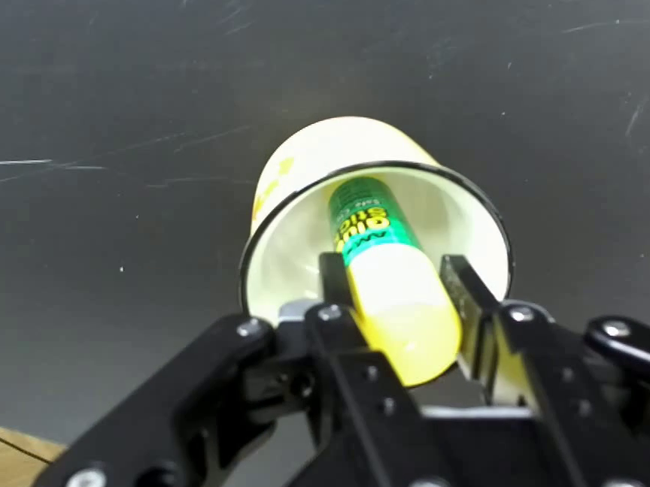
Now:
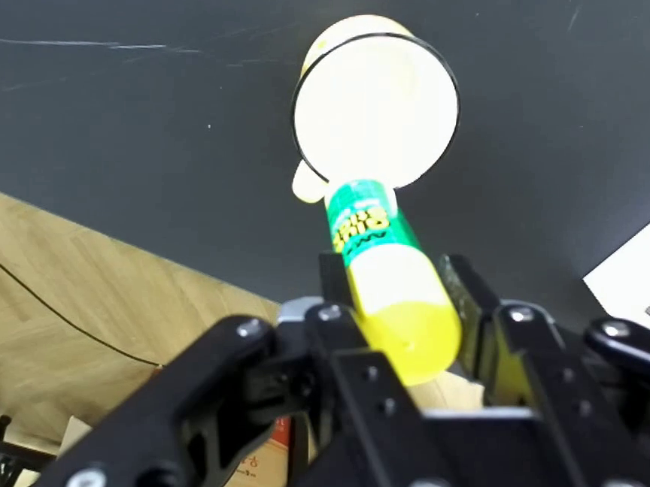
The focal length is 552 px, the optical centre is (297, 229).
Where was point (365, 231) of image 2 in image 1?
moved
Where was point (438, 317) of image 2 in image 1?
moved
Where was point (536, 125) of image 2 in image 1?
[581, 256]
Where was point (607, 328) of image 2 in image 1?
on the gripper
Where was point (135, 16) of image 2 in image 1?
[2, 120]
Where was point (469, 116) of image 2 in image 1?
hidden
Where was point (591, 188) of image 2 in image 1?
out of view
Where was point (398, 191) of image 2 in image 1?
hidden
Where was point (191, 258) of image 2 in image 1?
hidden
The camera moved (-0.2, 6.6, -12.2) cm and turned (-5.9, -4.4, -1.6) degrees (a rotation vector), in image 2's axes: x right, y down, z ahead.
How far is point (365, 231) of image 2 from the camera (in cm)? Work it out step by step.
Same point in image 1: it moved, so can't triangulate
Depth by eye ~ 17.6 cm
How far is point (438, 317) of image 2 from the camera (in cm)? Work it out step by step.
Same point in image 1: it moved, so can't triangulate
Depth by eye ~ 14.5 cm
